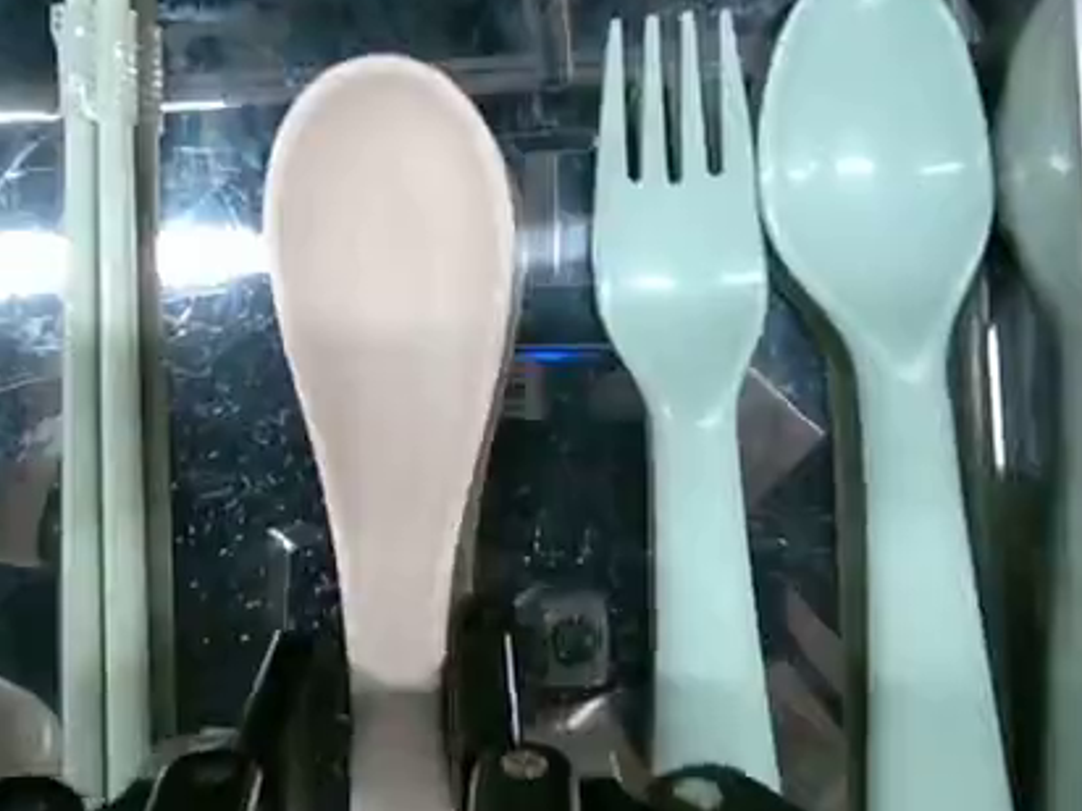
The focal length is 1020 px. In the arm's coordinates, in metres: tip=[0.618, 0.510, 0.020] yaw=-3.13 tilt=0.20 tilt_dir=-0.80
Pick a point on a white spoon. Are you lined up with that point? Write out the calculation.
White spoon: at (389, 211)
Spot straight below the gripper: (399, 675)
Error right in the picture ≈ 0.002 m
Error up in the picture ≈ 0.070 m
Picture right, in the arm's axes = (cos(yaw), sin(yaw)) = (cos(-3.13), sin(-3.13)) = (-1.000, -0.012)
Picture up, in the arm's axes = (-sin(yaw), cos(yaw)) = (0.012, -1.000)
Move = error right × picture right + error up × picture up = 0.002 × (-1.000, -0.012) + 0.070 × (0.012, -1.000) = (-0.001, -0.070) m
Target = tip + move = (0.618, 0.510) + (-0.001, -0.070) = (0.617, 0.440) m
Distance to move = √((-0.001)² + (-0.070)²) = 0.070 m
Lined up (within 0.02 m)? 0.070 ≥ 0.02, so no
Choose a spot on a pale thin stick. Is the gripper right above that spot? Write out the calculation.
Pale thin stick: at (74, 24)
Spot straight below the gripper: (399, 675)
Error right in the picture ≈ -0.055 m
Error up in the picture ≈ 0.105 m
Picture right, in the arm's axes = (cos(yaw), sin(yaw)) = (cos(-3.13), sin(-3.13)) = (-1.000, -0.012)
Picture up, in the arm's axes = (-sin(yaw), cos(yaw)) = (0.012, -1.000)
Move = error right × picture right + error up × picture up = -0.055 × (-1.000, -0.012) + 0.105 × (0.012, -1.000) = (0.056, -0.104) m
Target = tip + move = (0.618, 0.510) + (0.056, -0.104) = (0.674, 0.406) m
Distance to move = √(0.056² + (-0.104)²) = 0.118 m
Lined up (within 0.02 m)? 0.118 ≥ 0.02, so no
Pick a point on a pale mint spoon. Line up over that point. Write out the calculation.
Pale mint spoon: at (875, 129)
Spot straight below the gripper: (399, 675)
Error right in the picture ≈ 0.071 m
Error up in the picture ≈ 0.080 m
Picture right, in the arm's axes = (cos(yaw), sin(yaw)) = (cos(-3.13), sin(-3.13)) = (-1.000, -0.012)
Picture up, in the arm's axes = (-sin(yaw), cos(yaw)) = (0.012, -1.000)
Move = error right × picture right + error up × picture up = 0.071 × (-1.000, -0.012) + 0.080 × (0.012, -1.000) = (-0.070, -0.081) m
Target = tip + move = (0.618, 0.510) + (-0.070, -0.081) = (0.548, 0.429) m
Distance to move = √((-0.070)² + (-0.081)²) = 0.107 m
Already lined up (within 0.02 m)? 0.107 ≥ 0.02, so no
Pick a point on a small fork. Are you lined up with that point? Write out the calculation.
Small fork: at (676, 242)
Spot straight below the gripper: (399, 675)
Error right in the picture ≈ 0.043 m
Error up in the picture ≈ 0.066 m
Picture right, in the arm's axes = (cos(yaw), sin(yaw)) = (cos(-3.13), sin(-3.13)) = (-1.000, -0.012)
Picture up, in the arm's axes = (-sin(yaw), cos(yaw)) = (0.012, -1.000)
Move = error right × picture right + error up × picture up = 0.043 × (-1.000, -0.012) + 0.066 × (0.012, -1.000) = (-0.042, -0.067) m
Target = tip + move = (0.618, 0.510) + (-0.042, -0.067) = (0.576, 0.443) m
Distance to move = √((-0.042)² + (-0.067)²) = 0.079 m
Lined up (within 0.02 m)? 0.079 ≥ 0.02, so no
